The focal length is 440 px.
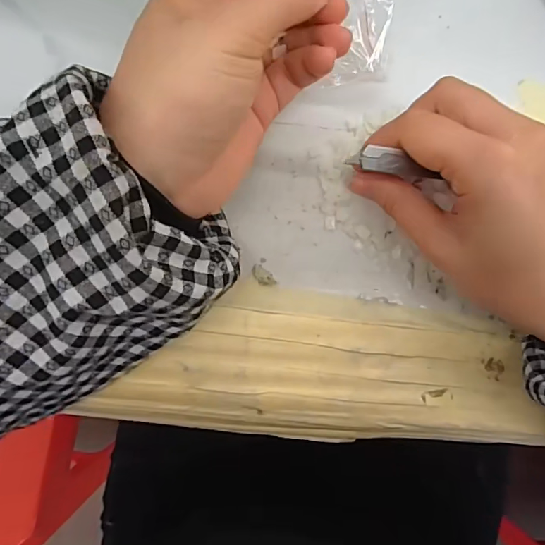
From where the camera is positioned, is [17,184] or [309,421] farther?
[309,421]

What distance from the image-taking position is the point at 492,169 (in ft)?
0.507

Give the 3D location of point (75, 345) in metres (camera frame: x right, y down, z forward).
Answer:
(-0.067, 0.024, 0.161)

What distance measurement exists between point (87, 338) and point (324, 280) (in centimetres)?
11.5

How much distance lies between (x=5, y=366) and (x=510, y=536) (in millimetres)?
961

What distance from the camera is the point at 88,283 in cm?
14.7

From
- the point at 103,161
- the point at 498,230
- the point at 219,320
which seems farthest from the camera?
the point at 219,320

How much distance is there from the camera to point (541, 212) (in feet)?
0.509

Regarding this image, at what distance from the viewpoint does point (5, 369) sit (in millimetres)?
161

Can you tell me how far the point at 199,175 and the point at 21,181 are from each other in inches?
2.20

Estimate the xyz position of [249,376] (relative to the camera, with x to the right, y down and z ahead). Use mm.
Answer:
(-10, 50, 222)

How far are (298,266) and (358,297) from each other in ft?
0.118

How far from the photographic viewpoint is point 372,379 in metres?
0.226

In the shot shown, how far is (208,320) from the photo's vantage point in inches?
8.67

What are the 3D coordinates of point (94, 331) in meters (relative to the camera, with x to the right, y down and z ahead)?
(-0.062, 0.020, 0.164)

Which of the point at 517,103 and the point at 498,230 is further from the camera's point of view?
the point at 517,103

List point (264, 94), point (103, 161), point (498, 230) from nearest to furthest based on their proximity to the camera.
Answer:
point (103, 161) < point (498, 230) < point (264, 94)

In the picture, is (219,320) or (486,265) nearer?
(486,265)

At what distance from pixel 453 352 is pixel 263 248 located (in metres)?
0.116

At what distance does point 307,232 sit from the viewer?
0.228 m

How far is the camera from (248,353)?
0.222m

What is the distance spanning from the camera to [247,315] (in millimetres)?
224

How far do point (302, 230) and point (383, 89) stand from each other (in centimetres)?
8.7
